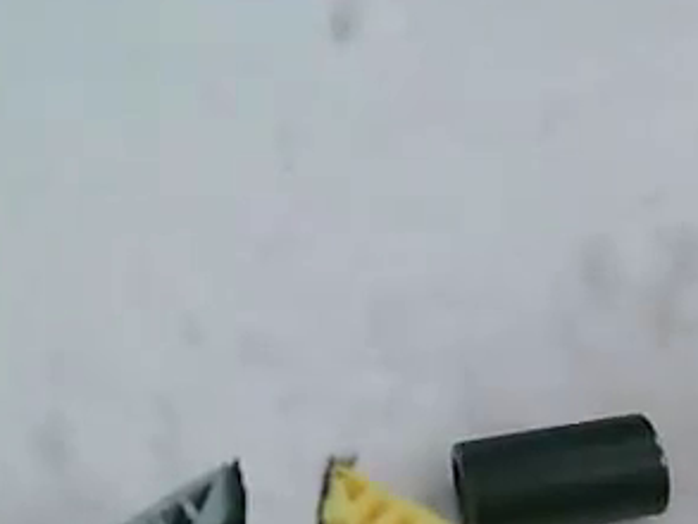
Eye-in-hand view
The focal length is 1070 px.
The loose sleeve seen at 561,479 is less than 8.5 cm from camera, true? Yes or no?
no
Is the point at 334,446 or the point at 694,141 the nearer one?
the point at 334,446
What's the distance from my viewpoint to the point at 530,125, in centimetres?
24 cm
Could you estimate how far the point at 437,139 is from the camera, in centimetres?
23 cm
